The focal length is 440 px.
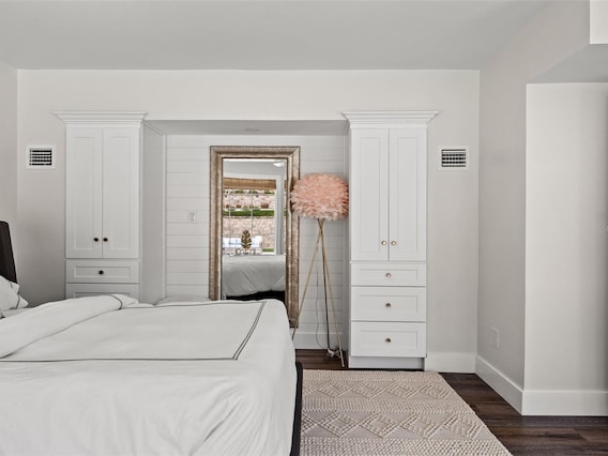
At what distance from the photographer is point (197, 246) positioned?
14.2 feet

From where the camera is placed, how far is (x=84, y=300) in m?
2.26

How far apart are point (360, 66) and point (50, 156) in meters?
2.79

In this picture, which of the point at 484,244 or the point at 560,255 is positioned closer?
the point at 560,255

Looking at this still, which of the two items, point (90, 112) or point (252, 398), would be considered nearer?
point (252, 398)

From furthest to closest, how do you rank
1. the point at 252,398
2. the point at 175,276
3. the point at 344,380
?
the point at 175,276 > the point at 344,380 > the point at 252,398

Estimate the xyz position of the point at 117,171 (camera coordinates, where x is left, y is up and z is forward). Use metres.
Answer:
(1.59, 0.48, 3.72)

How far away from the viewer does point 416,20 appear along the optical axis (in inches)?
114

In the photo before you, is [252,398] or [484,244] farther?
[484,244]

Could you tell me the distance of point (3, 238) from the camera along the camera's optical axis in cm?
311

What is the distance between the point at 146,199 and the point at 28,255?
111cm

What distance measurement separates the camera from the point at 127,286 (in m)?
3.75

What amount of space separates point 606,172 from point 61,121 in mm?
4218

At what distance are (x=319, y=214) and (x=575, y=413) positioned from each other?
91.4 inches

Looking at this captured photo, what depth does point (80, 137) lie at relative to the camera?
147 inches

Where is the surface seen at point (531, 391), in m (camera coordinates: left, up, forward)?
(-1.48, -1.06, 2.89)

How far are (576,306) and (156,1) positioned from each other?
3261mm

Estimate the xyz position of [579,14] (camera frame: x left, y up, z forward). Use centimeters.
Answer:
(-147, 114, 236)

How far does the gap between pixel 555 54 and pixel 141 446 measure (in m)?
2.88

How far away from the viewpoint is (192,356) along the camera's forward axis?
1.55m

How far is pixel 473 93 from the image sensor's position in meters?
3.80

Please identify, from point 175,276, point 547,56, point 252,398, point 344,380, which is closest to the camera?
point 252,398

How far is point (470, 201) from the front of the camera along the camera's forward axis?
3781 mm
